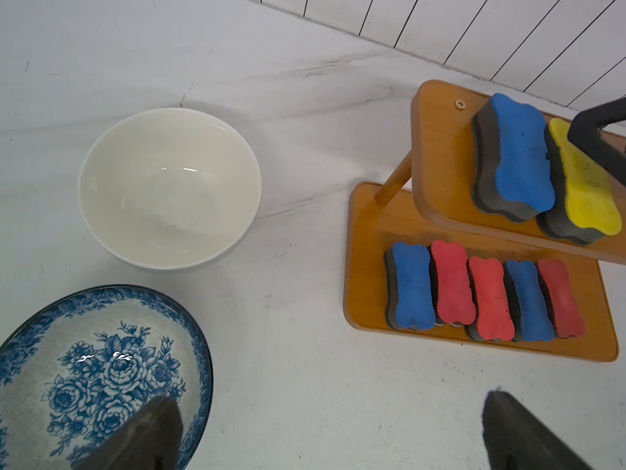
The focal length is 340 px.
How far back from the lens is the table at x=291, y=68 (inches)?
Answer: ~14.8 in
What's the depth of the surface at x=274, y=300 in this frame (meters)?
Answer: ~0.290 m
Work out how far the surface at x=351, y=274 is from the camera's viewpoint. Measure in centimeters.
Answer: ~30.5 cm
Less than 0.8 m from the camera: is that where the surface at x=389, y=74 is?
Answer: Yes
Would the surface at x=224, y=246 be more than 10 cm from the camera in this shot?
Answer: Yes
